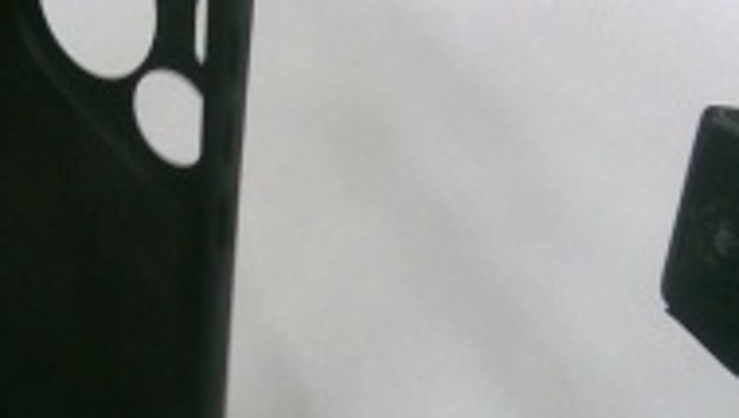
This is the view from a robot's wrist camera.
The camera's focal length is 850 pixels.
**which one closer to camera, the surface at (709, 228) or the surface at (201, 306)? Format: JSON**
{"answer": "surface at (709, 228)"}

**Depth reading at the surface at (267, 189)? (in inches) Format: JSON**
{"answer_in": 12.2}

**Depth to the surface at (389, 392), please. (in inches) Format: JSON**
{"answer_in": 10.3}

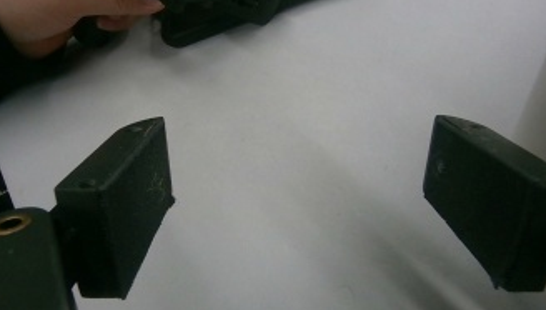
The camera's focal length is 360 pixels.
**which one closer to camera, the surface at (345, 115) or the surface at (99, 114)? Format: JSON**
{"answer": "surface at (345, 115)"}

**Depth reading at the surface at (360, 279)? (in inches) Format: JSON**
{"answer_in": 5.5}

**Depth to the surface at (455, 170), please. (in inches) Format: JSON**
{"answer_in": 3.6}

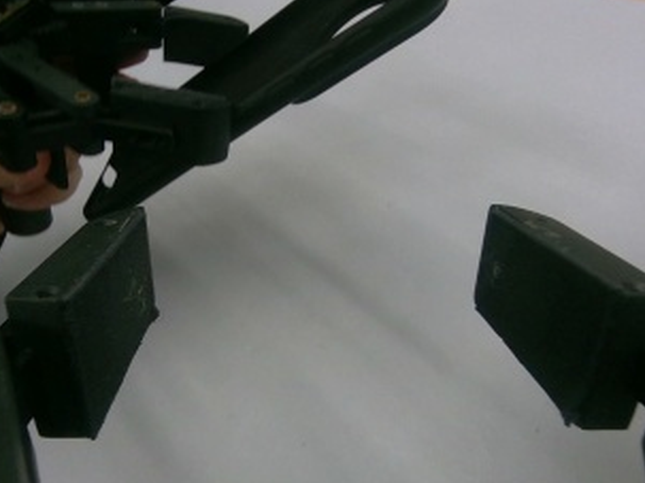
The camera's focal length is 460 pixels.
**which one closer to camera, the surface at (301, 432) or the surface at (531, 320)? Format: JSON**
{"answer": "surface at (531, 320)"}

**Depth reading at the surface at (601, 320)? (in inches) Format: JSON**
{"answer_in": 2.9}

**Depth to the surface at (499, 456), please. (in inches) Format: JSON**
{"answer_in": 7.3}

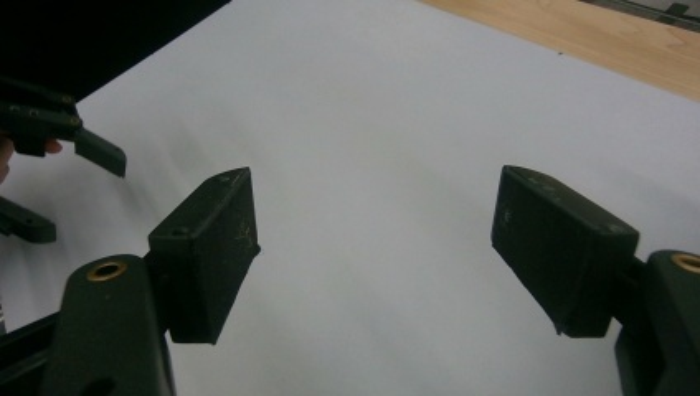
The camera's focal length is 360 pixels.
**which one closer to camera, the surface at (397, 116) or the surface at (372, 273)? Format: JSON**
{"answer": "surface at (372, 273)"}

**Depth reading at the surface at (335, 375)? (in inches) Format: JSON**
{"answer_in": 8.5}

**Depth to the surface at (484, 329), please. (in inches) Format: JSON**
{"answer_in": 8.3}

